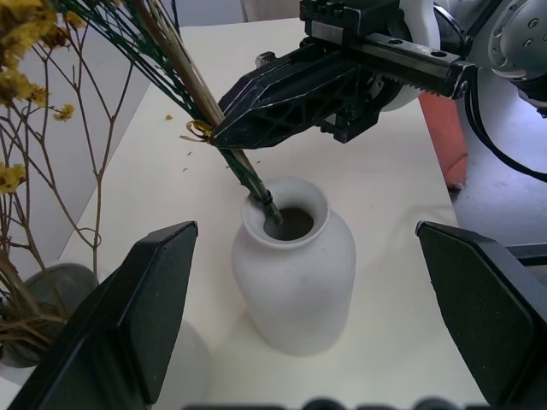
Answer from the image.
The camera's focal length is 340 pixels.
The taller vase seen at <293, 266> is approximately 2.8 in in width.
